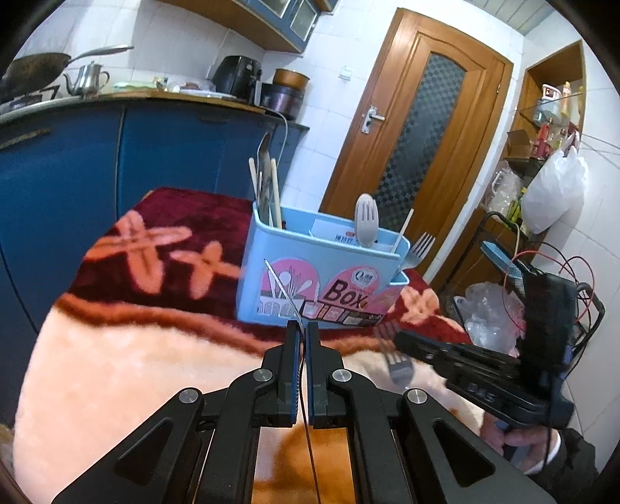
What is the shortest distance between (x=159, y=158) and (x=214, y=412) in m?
0.747

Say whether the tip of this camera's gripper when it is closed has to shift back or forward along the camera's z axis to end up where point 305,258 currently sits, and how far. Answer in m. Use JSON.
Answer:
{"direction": "forward", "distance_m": 0.072}

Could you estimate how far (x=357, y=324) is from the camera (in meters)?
0.279

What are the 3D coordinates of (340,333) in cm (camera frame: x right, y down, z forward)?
(4.0, 7.7, 26.3)

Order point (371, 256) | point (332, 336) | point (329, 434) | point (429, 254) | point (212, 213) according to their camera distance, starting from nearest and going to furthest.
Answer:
point (329, 434)
point (371, 256)
point (332, 336)
point (212, 213)
point (429, 254)

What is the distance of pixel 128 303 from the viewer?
190 mm

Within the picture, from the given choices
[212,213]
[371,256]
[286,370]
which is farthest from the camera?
[212,213]

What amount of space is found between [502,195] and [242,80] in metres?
1.455

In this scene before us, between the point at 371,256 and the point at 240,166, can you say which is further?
the point at 240,166

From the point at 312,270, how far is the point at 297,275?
0.014 meters

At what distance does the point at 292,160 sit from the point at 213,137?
87.7 cm

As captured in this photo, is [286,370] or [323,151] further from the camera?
[323,151]

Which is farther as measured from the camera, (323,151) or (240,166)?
(323,151)

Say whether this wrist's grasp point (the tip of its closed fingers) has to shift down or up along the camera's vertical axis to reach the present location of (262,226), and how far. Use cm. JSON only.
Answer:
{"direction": "up", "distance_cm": 6.5}

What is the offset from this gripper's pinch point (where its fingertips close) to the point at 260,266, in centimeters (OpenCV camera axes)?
(-3.7, -3.4, 7.3)

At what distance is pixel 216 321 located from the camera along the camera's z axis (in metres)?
0.219

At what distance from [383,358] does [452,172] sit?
1.435 metres

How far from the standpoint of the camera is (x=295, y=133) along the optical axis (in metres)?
1.342

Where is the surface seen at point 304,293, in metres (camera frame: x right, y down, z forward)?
(0.000, 0.026, 0.225)

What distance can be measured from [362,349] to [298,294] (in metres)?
0.101

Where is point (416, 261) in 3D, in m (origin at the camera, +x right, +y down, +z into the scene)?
(0.144, -0.006, 0.286)

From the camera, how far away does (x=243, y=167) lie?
1044mm

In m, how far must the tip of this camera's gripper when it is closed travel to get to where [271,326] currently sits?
0.120

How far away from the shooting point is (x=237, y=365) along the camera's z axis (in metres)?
0.188

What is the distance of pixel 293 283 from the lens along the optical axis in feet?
0.711

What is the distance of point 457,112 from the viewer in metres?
1.011

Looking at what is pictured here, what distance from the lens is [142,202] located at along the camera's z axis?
0.343 m
